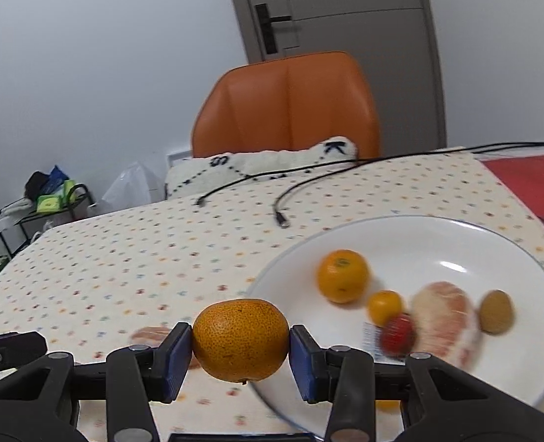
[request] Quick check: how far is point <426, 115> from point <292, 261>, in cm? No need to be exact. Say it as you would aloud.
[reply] One hundred sixty-six centimetres
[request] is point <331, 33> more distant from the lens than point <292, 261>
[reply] Yes
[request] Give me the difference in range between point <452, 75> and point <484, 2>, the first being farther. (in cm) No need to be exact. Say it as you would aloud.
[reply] Forty-seven centimetres
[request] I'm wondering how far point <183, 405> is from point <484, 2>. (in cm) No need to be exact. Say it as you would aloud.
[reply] One hundred forty centimetres
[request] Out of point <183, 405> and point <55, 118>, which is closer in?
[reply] Point <183, 405>
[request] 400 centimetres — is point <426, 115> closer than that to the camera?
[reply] Yes
